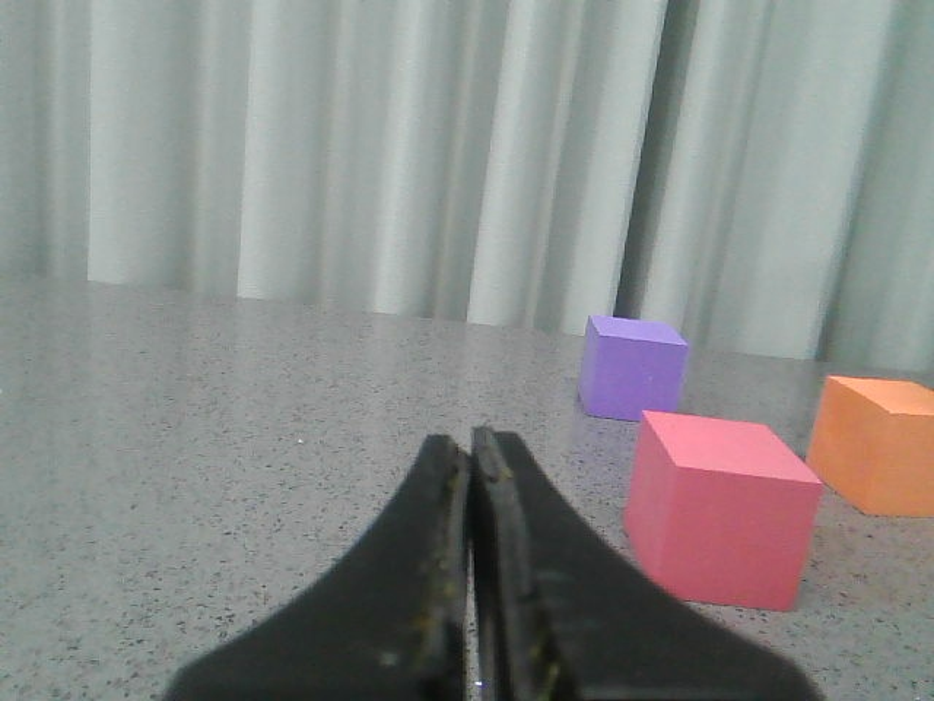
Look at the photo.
[request] Which one is closer to the lens, the purple cube at (634, 364) or the orange cube at (870, 451), in this image?
[reply] the orange cube
[request] The red-pink cube at (721, 507): how wide?
[reply] approximately 3 inches
